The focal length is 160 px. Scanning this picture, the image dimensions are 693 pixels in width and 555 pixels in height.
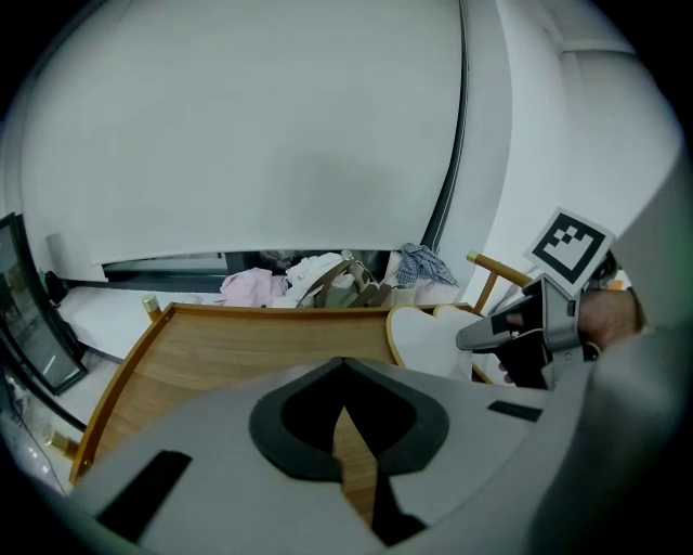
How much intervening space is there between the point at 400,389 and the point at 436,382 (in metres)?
0.022

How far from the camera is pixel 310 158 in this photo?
458 mm

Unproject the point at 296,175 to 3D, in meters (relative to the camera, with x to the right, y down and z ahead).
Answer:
(-0.153, -0.347, 0.475)

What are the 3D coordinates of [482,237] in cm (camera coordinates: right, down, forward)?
(53.3, -15.9, 49.9)

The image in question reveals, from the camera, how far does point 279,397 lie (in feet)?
0.193

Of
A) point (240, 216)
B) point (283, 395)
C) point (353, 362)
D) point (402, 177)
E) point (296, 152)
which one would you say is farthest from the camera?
point (402, 177)

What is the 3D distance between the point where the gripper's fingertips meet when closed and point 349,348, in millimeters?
119

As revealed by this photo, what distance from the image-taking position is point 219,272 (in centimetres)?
74.2

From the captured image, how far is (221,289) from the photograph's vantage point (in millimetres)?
538

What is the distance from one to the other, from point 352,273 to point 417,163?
529mm

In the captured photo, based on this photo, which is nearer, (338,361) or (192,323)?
(338,361)

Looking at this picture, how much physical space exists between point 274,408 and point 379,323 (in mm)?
243

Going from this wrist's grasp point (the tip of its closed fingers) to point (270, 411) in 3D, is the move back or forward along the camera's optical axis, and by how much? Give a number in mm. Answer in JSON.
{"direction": "back", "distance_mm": 61}

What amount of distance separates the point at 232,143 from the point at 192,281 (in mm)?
659

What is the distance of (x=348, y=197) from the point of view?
0.567 metres

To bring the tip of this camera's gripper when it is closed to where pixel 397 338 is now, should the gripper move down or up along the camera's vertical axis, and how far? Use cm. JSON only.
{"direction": "down", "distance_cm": 3.5}

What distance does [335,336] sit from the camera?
237 mm

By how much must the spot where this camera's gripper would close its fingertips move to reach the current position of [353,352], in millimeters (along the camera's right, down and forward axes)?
(8, 49, 105)

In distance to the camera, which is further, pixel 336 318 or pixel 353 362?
pixel 336 318

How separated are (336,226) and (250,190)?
33.2cm

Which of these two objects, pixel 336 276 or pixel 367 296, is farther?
pixel 336 276

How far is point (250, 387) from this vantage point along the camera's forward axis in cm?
6.6

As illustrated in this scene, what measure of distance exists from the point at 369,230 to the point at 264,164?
18.27 inches

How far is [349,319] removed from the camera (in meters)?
0.273

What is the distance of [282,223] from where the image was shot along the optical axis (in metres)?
0.552

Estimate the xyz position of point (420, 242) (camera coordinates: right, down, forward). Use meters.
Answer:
(0.407, -0.195, 0.789)

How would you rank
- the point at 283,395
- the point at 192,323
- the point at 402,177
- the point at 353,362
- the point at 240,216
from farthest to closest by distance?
the point at 402,177 → the point at 240,216 → the point at 192,323 → the point at 353,362 → the point at 283,395
